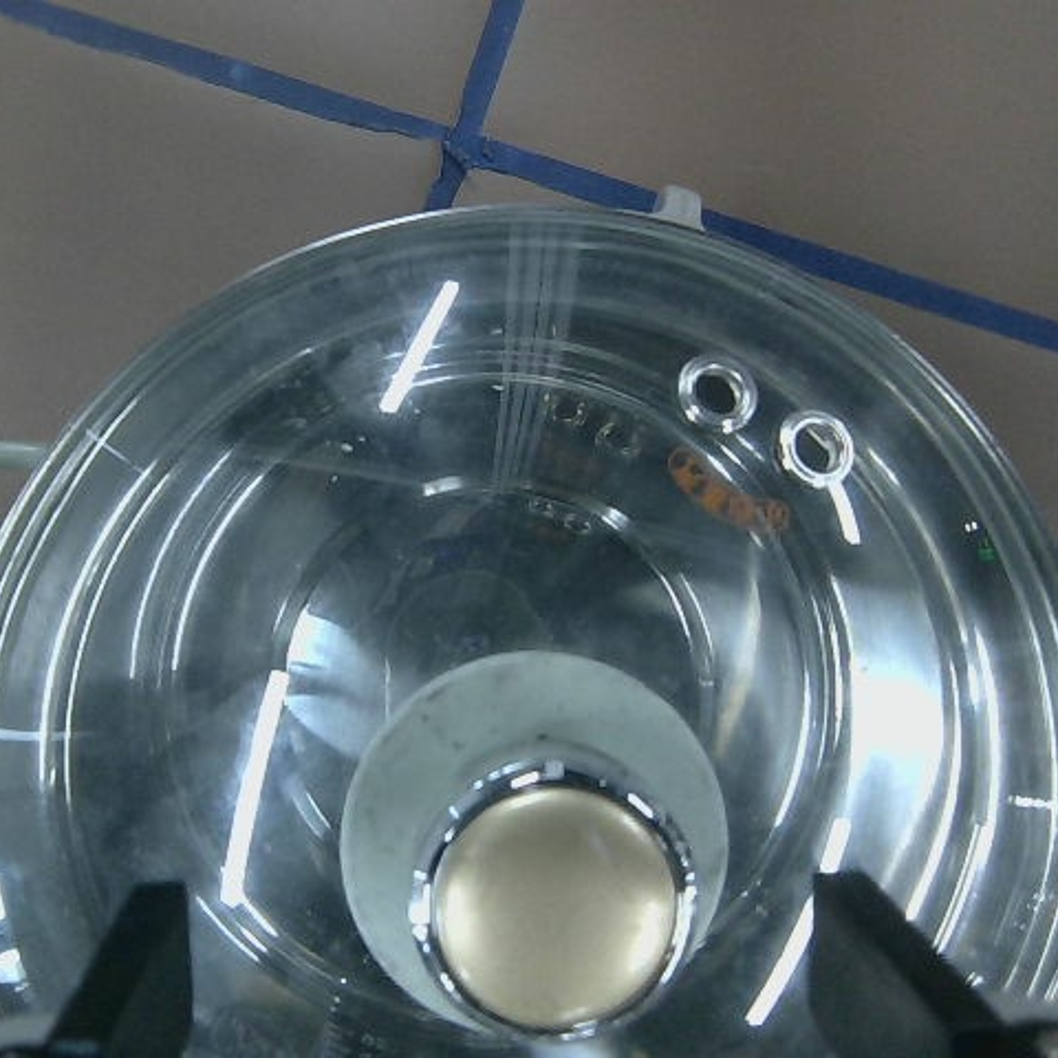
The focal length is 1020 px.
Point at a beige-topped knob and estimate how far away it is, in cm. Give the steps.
Location: (556, 891)
Edge pixels: (433, 908), (677, 908)
Span in pixels = 677 - 433 = 244 px
True span: about 3.8 cm
Depth = focal length * true span / span in pixels = 1020 * 3.8 / 244 = 15.9 cm
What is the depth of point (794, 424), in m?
0.225
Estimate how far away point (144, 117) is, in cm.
34.3
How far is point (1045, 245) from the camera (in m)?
0.344
